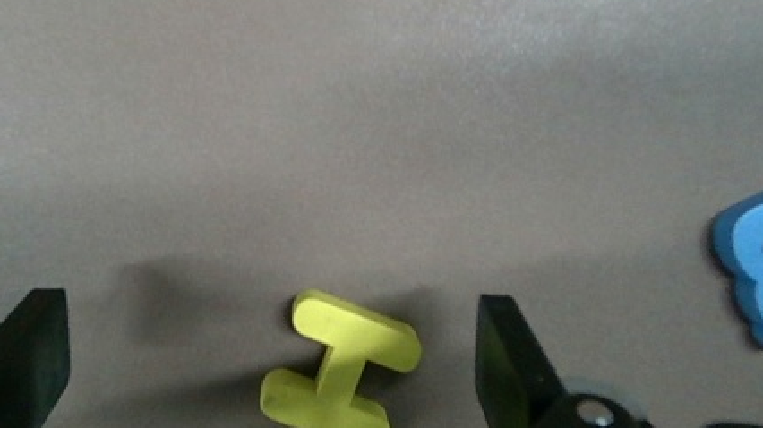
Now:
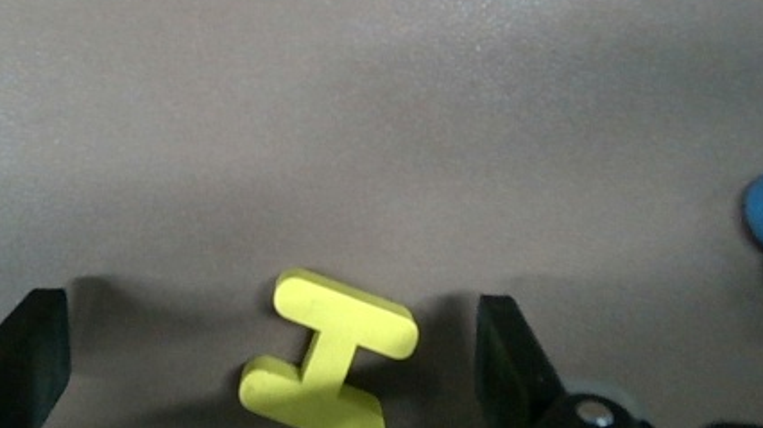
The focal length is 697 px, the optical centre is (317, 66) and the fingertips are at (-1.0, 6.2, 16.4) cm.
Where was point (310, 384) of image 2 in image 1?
[324, 395]
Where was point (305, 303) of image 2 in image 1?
[320, 322]
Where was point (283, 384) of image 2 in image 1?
[300, 394]
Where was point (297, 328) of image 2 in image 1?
[312, 343]
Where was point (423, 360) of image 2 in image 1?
[422, 369]
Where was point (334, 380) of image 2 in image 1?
[346, 391]
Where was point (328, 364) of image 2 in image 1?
[340, 377]
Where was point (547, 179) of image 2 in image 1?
[537, 211]
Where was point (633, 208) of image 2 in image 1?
[613, 236]
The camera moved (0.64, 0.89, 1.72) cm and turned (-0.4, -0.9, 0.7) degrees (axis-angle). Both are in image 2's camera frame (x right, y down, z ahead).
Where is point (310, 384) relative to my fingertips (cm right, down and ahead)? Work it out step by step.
Match in image 1: (324, 395)
Lens distortion: small
Corrected for the turn = (324, 395) rotated by (0.4, 0.9, -0.7) degrees = (339, 389)
Disparity in x = 339 − 310 = 29 px
Pixels from centre = 339 − 317 = 22 px
Depth = (focal length × move right − pixels from centre × move ahead) / disparity = (697 × 0.64 − 22 × 1.72) / 29 = (446.08 − 37.84) / 29 = 408.24 / 29 = 14.1 cm
Right of the camera = (x − centre x) × depth / focal length = (310 − 317) × 14.1 / 697 = -0.1 cm
Down from the camera = (y − centre y) × depth / focal length = (384 − 66) × 14.1 / 697 = 6.4 cm
Offset = (right, down, depth) − fingertips = (-0.1, 6.4, 14.1) − (-1.0, 6.2, 16.4) = (0.9, 0.2, -2.3) cm
Would closing now pinch that exact spot? yes
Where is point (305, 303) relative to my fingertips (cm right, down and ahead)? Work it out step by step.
Match in image 1: (320, 322)
Lens distortion: small
Corrected for the turn = (320, 322) rotated by (0.4, 0.9, -0.7) degrees = (334, 316)
Disparity in x = 334 − 305 = 29 px
Pixels from centre = 334 − 317 = 17 px
Depth = (focal length × move right − pixels from centre × move ahead) / disparity = (697 × 0.64 − 17 × 1.72) / 29 = (446.08 − 29.24) / 29 = 416.84 / 29 = 14.4 cm
Right of the camera = (x − centre x) × depth / focal length = (305 − 317) × 14.4 / 697 = -0.2 cm
Down from the camera = (y − centre y) × depth / focal length = (303 − 66) × 14.4 / 697 = 4.9 cm
Offset = (right, down, depth) − fingertips = (-0.2, 4.9, 14.4) − (-1.0, 6.2, 16.4) = (0.8, -1.3, -2.0) cm
Would closing now pinch that exact spot? maybe
